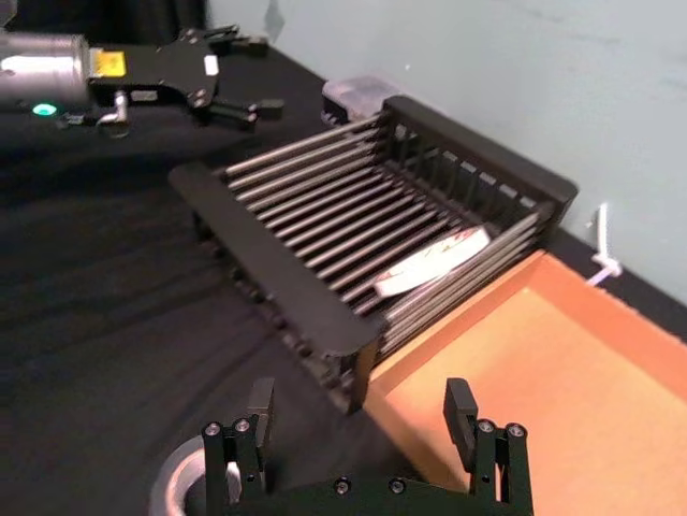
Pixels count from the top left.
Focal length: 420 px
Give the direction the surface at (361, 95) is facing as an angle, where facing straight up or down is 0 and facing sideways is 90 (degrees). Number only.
2

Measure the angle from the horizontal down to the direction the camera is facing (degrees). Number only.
44

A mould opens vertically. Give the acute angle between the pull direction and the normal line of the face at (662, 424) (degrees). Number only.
1

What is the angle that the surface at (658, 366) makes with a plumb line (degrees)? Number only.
4

